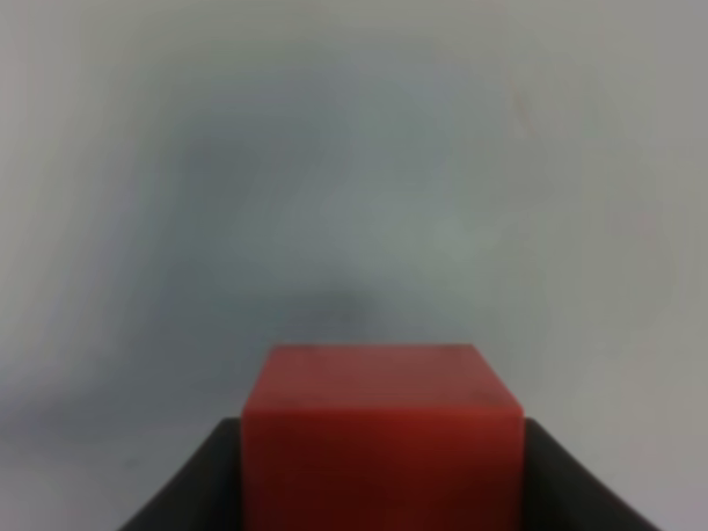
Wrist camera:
- How far away from the viewer does the red cube at pixel column 382, row 436 sit?
- 9.7 cm.
- Out of point column 221, row 473 and point column 166, row 82, which one is the farther away?
- Point column 166, row 82.
- Say the depth of point column 695, row 485.
- 21.4 cm.
